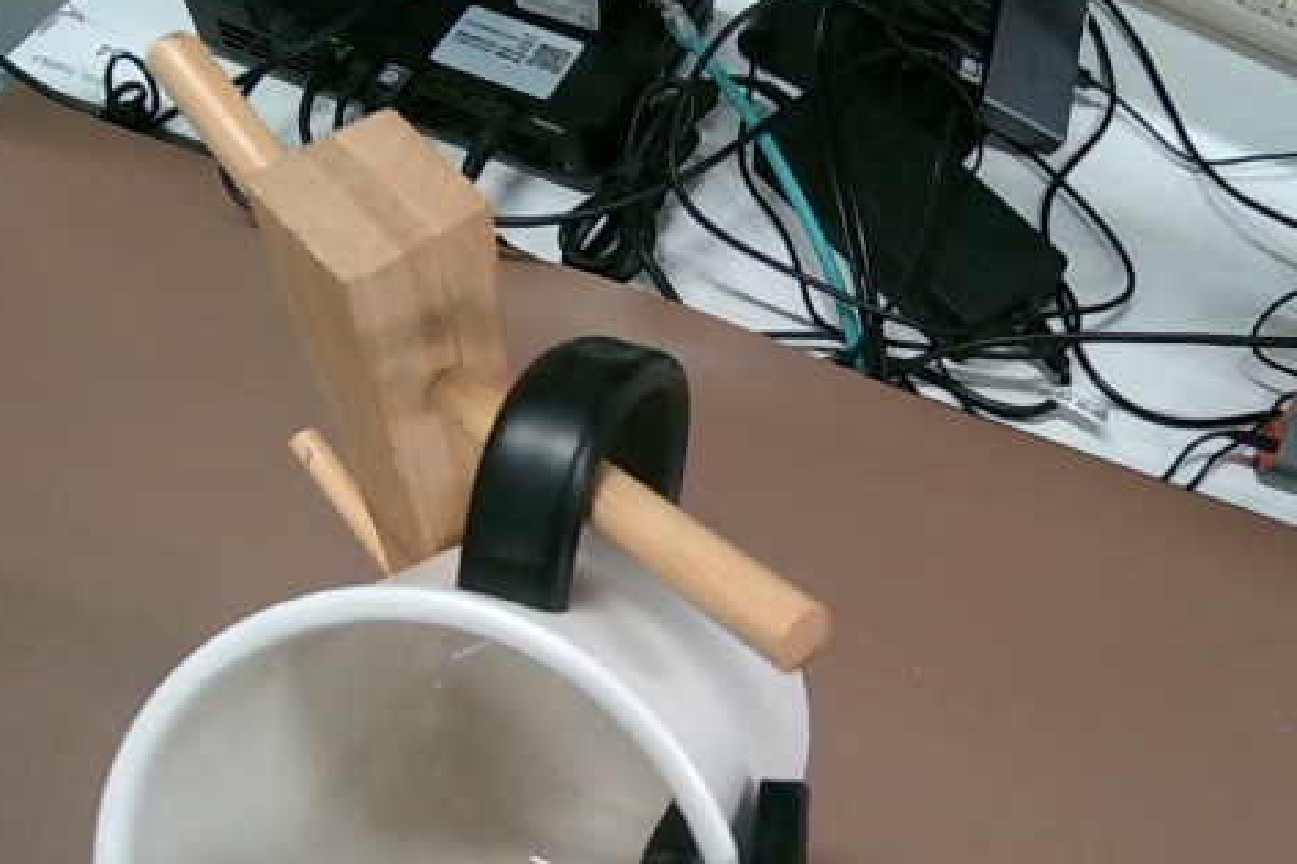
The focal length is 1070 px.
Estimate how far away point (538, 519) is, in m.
0.138
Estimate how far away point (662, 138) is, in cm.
60.5
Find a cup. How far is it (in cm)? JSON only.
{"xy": [412, 741], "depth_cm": 20.7}
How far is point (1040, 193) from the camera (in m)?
0.659
